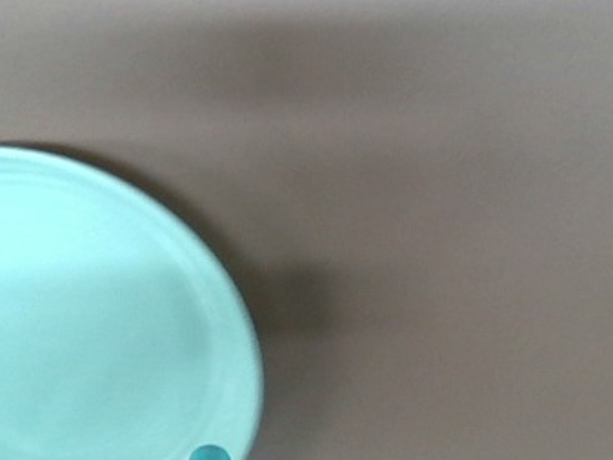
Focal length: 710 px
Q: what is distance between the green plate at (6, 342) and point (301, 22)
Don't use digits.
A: eighteen centimetres
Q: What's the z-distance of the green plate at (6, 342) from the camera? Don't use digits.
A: thirty centimetres
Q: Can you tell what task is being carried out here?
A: No, no clear task is visible
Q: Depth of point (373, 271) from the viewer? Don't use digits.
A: thirty centimetres
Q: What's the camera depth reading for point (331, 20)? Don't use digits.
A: twenty-six centimetres
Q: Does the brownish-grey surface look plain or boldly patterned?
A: Plain, with soft shadows
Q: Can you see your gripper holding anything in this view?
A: No, no gripper is clearly visible
